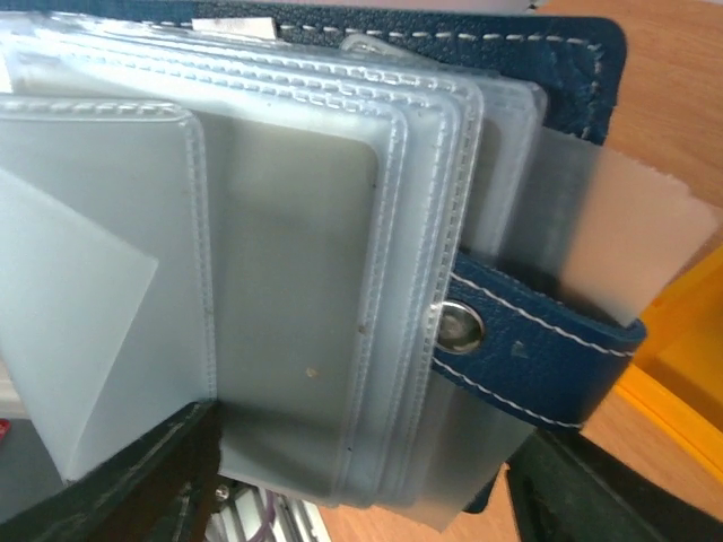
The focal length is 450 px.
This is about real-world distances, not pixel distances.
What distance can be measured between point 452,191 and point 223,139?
0.04 metres

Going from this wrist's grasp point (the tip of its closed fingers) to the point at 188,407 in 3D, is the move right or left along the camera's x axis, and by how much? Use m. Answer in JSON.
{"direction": "left", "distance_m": 0.034}

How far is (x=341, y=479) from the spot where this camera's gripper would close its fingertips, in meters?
0.01

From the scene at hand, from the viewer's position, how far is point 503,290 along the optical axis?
6.8 centimetres

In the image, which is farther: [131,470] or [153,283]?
[153,283]

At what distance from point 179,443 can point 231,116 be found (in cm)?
5.5

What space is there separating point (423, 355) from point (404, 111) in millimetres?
40

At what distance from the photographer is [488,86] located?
64mm

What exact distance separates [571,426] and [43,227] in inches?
3.90

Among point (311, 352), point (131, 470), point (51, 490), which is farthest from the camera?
point (51, 490)

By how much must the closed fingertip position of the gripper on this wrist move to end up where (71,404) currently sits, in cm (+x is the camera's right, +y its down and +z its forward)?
(-6.4, -0.4, 0.1)

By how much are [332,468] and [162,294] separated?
0.05 metres

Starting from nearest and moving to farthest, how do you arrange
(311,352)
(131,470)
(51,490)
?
(131,470) < (311,352) < (51,490)

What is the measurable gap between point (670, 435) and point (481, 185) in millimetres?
336

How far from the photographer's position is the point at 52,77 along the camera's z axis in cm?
7.6

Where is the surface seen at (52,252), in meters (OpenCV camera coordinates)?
(-0.058, -0.003, 0.083)

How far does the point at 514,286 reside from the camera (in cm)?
6.7

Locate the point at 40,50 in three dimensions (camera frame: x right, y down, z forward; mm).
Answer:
(-54, -37, 75)

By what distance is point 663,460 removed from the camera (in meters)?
0.32

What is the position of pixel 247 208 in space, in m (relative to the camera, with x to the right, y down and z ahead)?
(-0.019, -0.010, 0.075)

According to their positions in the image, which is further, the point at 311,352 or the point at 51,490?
the point at 51,490

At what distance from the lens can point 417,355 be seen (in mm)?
78

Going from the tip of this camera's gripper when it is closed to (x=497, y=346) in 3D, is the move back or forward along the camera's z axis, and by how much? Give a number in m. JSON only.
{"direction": "back", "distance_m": 0.024}

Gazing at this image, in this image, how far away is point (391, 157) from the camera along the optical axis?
6.7 centimetres

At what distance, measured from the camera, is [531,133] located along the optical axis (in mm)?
65

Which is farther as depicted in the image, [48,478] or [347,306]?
[48,478]

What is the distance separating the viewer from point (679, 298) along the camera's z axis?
12.08 inches
